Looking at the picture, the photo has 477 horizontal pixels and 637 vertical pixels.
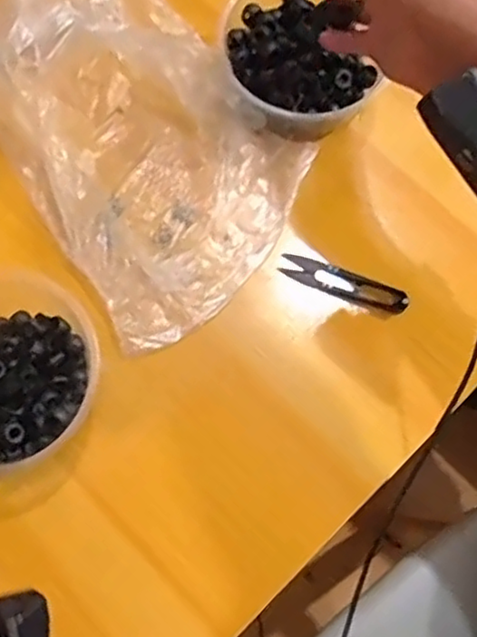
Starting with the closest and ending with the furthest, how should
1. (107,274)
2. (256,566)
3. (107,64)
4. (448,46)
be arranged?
(448,46)
(256,566)
(107,274)
(107,64)

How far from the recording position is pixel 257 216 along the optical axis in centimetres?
54.5

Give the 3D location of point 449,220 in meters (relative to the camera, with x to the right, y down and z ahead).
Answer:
(0.169, -0.077, 0.543)

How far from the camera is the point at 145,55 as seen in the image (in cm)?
56.9

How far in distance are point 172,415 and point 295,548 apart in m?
0.132

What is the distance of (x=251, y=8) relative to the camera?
0.554 m

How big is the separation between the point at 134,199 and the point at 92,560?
0.286 meters

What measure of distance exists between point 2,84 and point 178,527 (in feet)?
1.196

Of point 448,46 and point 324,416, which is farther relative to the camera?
point 324,416

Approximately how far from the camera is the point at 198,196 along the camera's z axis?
0.544 m

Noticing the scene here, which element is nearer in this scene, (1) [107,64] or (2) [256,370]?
(2) [256,370]

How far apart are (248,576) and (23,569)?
0.161m

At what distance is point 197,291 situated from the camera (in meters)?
0.519

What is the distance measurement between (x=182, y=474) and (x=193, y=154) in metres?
0.264

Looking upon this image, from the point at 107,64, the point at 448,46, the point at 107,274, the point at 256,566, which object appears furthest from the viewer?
the point at 107,64

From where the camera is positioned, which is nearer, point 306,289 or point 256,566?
point 256,566

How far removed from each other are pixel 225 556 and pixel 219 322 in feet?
0.577

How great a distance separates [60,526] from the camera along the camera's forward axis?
0.461 m

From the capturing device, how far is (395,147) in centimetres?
55.4

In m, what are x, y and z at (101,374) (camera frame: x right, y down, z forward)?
(-0.105, 0.043, 0.495)

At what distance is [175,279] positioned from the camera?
0.519 m

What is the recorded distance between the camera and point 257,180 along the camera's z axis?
55.3 cm

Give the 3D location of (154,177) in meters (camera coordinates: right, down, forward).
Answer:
(-0.070, -0.117, 0.553)
